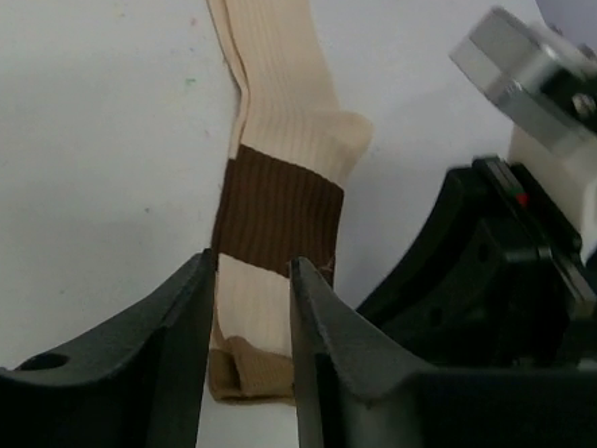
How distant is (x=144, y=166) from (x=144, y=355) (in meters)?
0.196

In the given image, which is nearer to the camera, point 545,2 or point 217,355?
point 217,355

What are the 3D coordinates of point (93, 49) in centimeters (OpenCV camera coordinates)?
(-10.2, -8.7, 25.5)

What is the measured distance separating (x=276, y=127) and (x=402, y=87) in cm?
14.2

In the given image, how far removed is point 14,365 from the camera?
0.674 ft

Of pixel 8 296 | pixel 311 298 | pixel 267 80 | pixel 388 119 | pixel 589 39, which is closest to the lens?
pixel 311 298

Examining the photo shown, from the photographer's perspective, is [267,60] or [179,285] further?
[267,60]

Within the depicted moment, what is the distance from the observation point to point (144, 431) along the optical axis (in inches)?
2.85

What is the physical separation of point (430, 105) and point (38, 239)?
1.058 ft

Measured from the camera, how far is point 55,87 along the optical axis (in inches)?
9.40

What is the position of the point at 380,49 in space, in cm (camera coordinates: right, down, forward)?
(6.3, -13.6, 40.7)

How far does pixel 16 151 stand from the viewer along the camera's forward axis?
0.728ft

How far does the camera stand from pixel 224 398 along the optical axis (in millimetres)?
261

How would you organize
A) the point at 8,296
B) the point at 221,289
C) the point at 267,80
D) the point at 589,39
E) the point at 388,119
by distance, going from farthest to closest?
the point at 589,39 → the point at 388,119 → the point at 267,80 → the point at 221,289 → the point at 8,296

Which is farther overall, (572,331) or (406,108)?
(406,108)

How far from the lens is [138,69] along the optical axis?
0.881 feet

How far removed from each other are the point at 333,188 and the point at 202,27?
125 millimetres

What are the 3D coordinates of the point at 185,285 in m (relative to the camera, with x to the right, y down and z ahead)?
(-0.025, 0.013, 0.115)

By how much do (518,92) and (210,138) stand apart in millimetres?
173

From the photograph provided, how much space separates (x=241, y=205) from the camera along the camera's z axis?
29.0cm

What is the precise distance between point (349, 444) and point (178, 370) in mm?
51

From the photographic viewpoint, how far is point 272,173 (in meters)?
0.308

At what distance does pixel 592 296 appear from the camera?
170 millimetres
